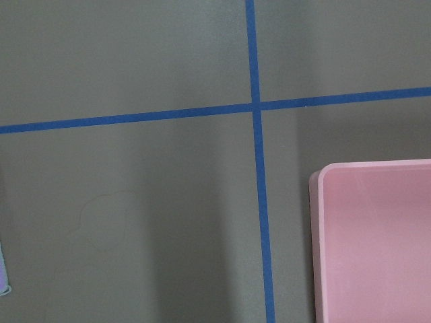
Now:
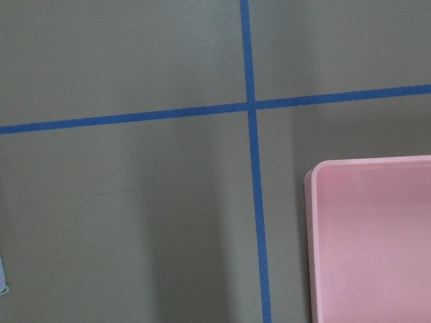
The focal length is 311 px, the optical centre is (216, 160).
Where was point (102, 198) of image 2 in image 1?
[105, 199]
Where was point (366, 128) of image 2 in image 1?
[371, 130]
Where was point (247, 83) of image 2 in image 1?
[252, 83]
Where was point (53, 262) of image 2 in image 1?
[55, 262]
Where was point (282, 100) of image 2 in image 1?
[287, 101]
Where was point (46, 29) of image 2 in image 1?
[49, 27]
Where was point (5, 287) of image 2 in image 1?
[7, 287]
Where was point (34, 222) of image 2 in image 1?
[36, 222]
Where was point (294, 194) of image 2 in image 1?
[299, 196]
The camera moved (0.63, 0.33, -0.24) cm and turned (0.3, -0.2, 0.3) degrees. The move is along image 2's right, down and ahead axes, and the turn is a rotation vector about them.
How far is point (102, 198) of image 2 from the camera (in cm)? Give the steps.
Same point in image 1: (105, 199)
Lens distortion: small
Corrected for the turn = (105, 199) rotated by (-0.3, 0.2, -0.3) degrees = (106, 201)
Parallax in x = 106 − 102 = 4 px, too small to triangulate
Depth ≈ 39.3 cm
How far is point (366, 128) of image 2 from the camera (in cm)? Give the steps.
Same point in image 1: (371, 130)
Lens distortion: small
Corrected for the turn = (371, 130) rotated by (-0.3, 0.2, -0.3) degrees = (372, 131)
Parallax in x = 372 − 366 = 6 px, too small to triangulate
Depth ≈ 35.6 cm
